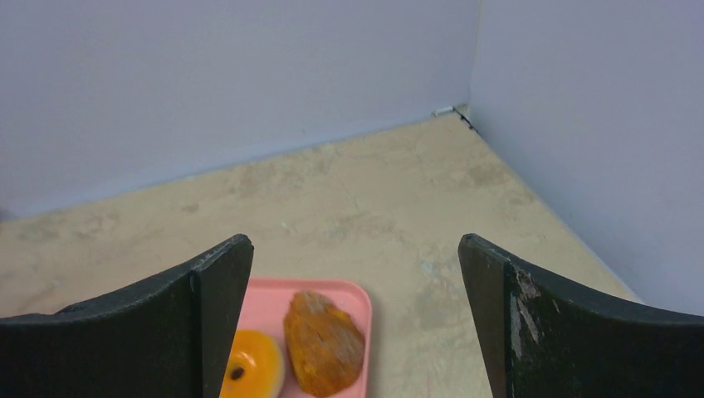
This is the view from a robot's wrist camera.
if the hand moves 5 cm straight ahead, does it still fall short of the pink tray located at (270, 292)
Yes.
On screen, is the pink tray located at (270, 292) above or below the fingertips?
Below.
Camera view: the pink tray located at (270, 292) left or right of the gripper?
left
